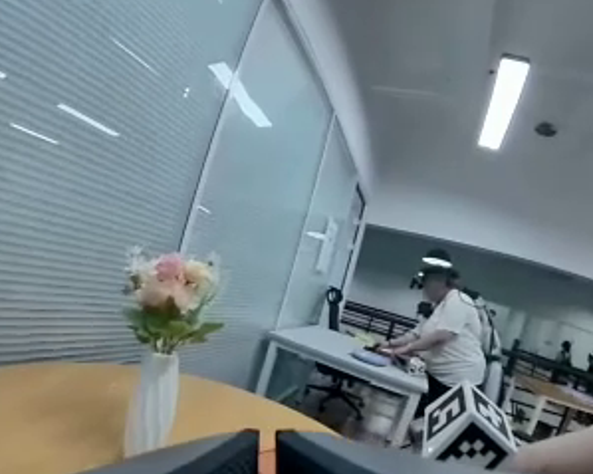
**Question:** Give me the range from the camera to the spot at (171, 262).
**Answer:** 0.37 m

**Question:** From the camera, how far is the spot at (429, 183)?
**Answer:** 4.02 m

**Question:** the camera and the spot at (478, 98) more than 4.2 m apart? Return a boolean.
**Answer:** false

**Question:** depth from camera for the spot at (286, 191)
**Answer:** 1.76 m

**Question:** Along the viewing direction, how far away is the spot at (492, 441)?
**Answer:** 0.20 m

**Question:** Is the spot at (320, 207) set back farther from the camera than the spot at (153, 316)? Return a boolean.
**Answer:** true

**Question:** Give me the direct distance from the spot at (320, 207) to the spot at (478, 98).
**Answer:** 2.33 m

